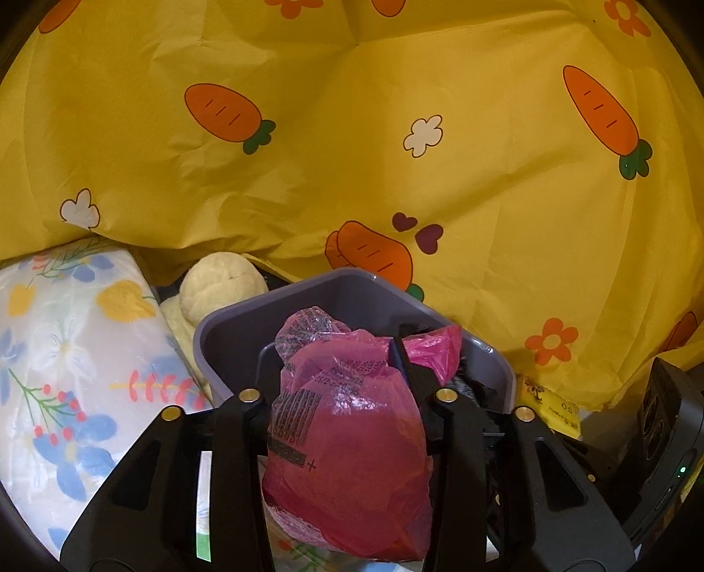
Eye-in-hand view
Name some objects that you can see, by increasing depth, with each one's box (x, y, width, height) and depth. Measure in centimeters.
1. gray plastic bin: [194, 268, 322, 144]; 20.9 cm
2. cream plush toy: [160, 252, 108, 148]; 32.2 cm

